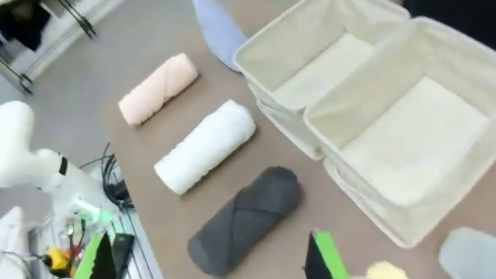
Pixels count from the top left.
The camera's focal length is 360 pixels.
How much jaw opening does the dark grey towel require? Approx. 7.8 cm
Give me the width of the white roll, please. Approx. 8.0 cm
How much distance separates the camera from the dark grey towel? Approx. 53.6 cm
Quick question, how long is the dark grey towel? Approx. 21.0 cm
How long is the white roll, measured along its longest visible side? Approx. 21.0 cm
